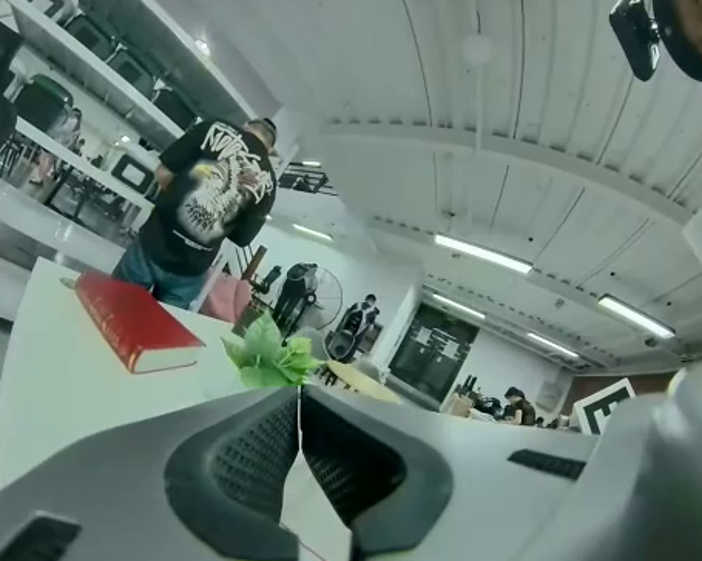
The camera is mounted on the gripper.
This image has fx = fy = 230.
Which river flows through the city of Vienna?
The Danube

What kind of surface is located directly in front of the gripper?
It is a smooth, white tabletop.

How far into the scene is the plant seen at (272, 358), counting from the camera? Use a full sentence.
The plant seen at (272, 358) is at a depth of 0.34 m.

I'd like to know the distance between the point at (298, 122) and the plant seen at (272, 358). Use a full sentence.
The actual distance between the point at (298, 122) and the plant seen at (272, 358) is close to 2.71 m.

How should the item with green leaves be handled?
It should be grasped gently and from low down, so that the leaves are not crushed or torn.

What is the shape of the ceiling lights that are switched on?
Long and narrow rectangles

